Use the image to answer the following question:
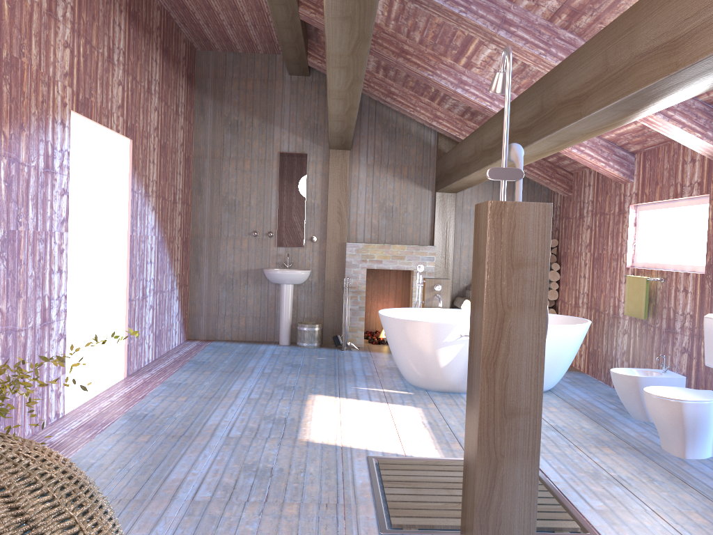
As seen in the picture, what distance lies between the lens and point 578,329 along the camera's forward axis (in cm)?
542

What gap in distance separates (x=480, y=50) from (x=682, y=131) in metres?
1.73

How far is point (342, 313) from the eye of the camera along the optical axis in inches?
308

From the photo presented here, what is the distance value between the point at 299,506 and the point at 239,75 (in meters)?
6.06

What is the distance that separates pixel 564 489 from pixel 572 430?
3.96 ft

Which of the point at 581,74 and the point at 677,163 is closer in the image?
the point at 581,74

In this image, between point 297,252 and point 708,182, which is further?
point 297,252

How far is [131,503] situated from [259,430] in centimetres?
128

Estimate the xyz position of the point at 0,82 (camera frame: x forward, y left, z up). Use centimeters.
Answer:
(342, 197, 102)

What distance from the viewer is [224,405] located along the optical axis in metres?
4.79

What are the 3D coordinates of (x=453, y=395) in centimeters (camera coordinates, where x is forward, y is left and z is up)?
(539, -85, -112)

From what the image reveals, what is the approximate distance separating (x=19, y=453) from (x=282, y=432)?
2712mm

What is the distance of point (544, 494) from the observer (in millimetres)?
3247

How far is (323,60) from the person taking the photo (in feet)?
23.3

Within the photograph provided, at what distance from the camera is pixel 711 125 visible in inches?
163

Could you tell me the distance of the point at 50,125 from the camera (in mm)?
4014

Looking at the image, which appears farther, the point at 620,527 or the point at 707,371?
the point at 707,371

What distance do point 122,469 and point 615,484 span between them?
8.98 feet

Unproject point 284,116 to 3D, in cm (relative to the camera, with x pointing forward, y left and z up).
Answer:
(780, 91, 190)

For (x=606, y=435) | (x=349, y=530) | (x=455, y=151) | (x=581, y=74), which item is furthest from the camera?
(x=455, y=151)

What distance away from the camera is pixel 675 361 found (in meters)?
4.87

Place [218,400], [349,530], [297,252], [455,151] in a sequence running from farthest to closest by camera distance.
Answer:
[297,252], [455,151], [218,400], [349,530]

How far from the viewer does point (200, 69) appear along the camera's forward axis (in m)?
7.74
